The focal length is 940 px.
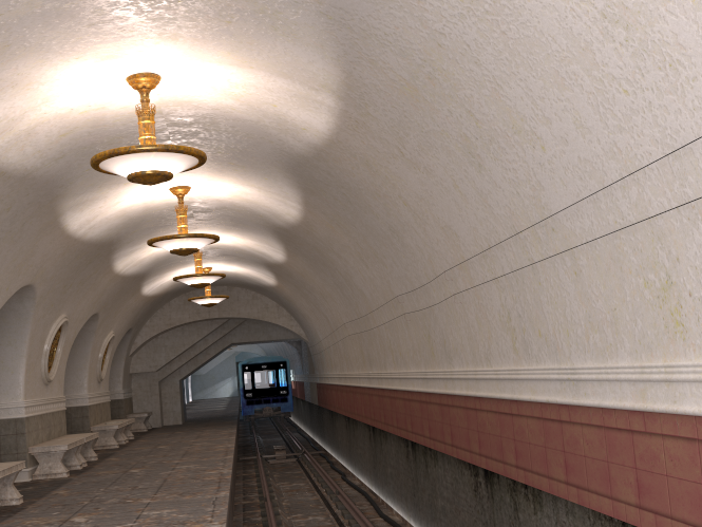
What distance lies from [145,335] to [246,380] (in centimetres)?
1258

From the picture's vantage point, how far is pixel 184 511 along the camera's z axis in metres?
9.47

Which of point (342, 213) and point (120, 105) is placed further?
point (342, 213)

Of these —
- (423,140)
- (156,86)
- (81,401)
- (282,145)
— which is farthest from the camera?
(81,401)

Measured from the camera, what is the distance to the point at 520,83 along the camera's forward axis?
533 cm

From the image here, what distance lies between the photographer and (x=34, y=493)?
39.9 feet

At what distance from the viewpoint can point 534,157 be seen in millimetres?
5798

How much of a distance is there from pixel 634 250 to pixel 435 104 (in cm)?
202

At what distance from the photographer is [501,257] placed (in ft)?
23.8

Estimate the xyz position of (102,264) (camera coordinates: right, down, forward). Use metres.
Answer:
(-4.30, 0.02, 16.03)

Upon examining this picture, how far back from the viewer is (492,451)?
27.9ft

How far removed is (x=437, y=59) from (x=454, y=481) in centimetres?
602

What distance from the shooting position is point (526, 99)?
541 centimetres

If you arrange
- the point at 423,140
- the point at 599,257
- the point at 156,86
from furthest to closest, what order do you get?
1. the point at 156,86
2. the point at 423,140
3. the point at 599,257

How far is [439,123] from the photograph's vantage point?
676 cm

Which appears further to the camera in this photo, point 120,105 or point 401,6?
point 120,105

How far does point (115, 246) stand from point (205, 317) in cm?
1169

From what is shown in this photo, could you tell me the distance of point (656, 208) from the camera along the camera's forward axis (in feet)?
15.4

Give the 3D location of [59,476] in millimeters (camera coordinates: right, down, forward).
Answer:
(-4501, 3296, 14142)

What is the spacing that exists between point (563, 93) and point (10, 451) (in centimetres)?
1162

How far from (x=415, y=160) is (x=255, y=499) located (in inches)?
455

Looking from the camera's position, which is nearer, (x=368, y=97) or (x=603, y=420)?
(x=603, y=420)

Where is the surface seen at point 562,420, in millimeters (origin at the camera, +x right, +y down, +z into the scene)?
(1472, 1101, 6616)
